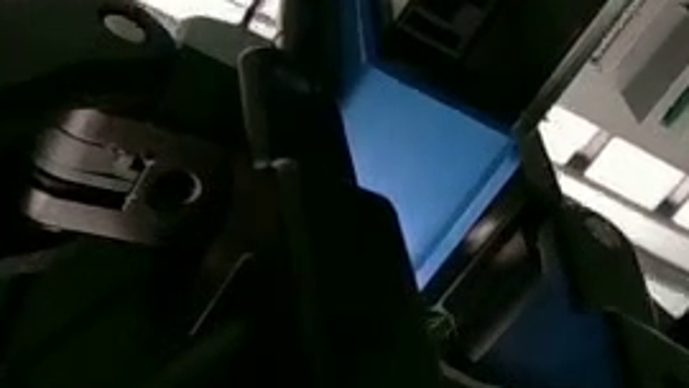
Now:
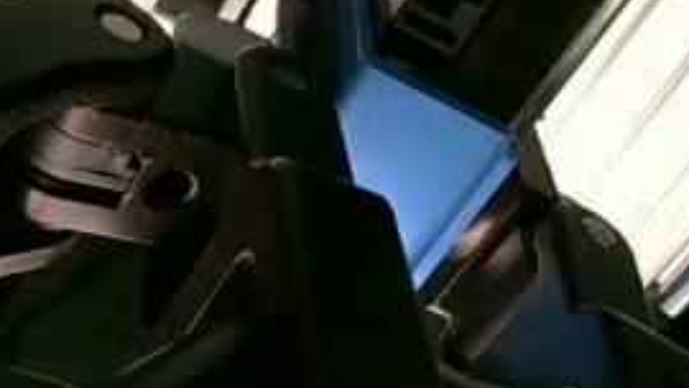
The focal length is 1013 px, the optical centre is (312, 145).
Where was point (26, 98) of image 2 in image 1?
on the gripper
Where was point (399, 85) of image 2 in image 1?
moved
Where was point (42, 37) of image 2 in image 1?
on the gripper
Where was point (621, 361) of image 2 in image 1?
on the gripper
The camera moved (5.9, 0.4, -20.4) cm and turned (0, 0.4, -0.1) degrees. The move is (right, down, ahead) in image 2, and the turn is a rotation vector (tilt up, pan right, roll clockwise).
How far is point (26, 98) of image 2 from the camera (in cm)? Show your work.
Match in image 1: it moves with the camera, so can't triangulate
Depth by eye ≈ 9.3 cm
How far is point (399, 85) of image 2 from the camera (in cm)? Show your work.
Match in image 1: it moved, so can't triangulate
Depth by eye ≈ 12.4 cm
